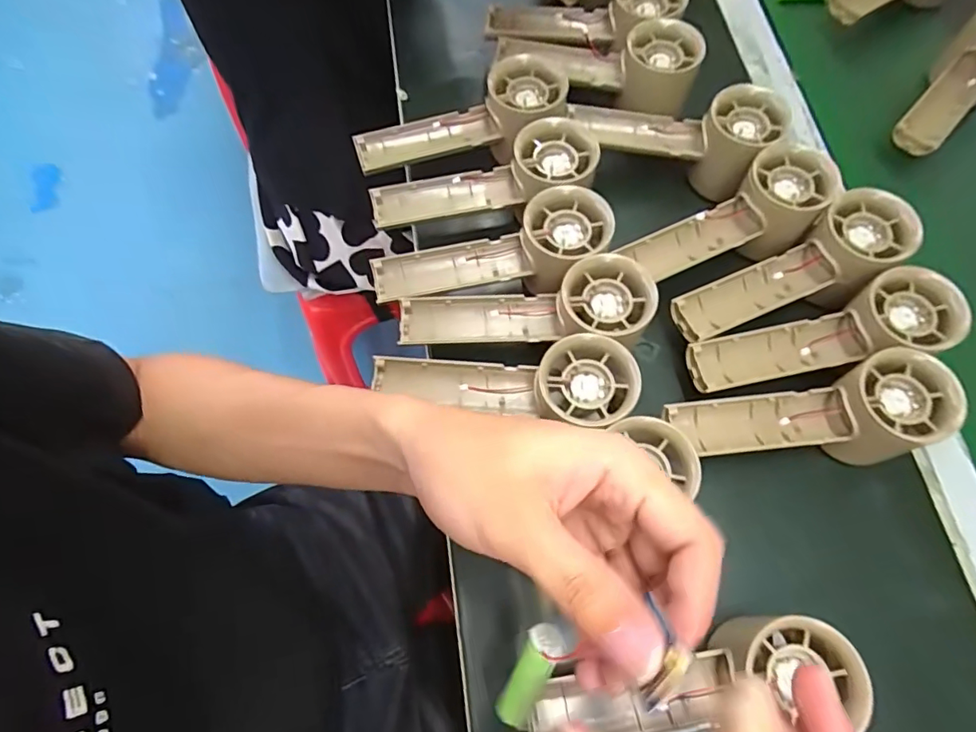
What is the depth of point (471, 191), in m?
0.338
